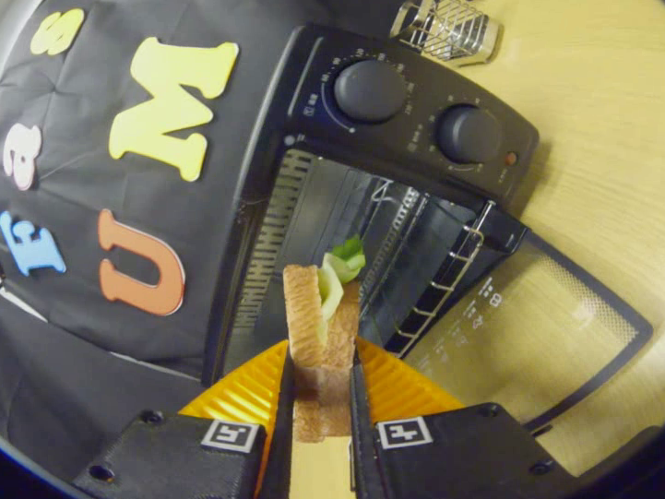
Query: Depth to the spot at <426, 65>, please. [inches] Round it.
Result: approx. 4 inches
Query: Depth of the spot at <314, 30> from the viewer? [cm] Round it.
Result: approx. 10 centimetres
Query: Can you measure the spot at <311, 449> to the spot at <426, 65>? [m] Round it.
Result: approx. 0.60 metres
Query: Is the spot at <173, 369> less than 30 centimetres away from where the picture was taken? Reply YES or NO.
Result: NO
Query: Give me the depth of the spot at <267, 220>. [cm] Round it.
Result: approx. 16 centimetres
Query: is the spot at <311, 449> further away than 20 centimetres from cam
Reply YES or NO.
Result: YES
